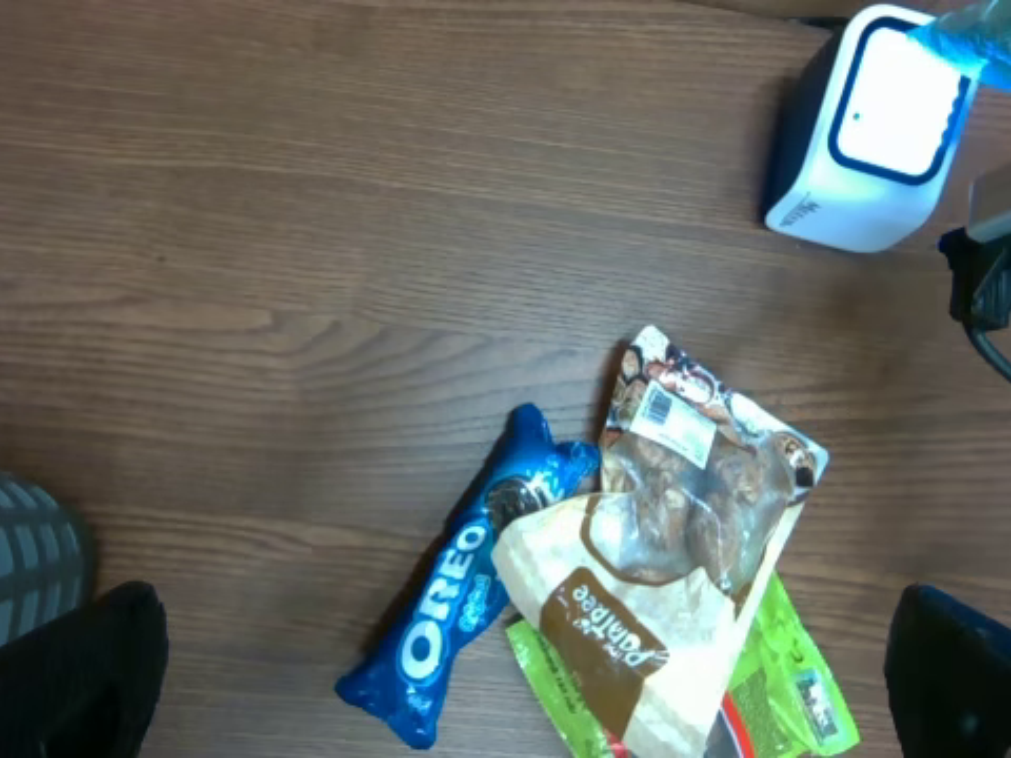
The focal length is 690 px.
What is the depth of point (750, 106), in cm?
47.4
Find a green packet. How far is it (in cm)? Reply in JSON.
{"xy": [782, 719], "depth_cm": 40.1}
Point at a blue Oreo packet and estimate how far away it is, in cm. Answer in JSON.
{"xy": [394, 685], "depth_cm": 35.9}
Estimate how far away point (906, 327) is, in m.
0.47
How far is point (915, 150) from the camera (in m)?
0.41
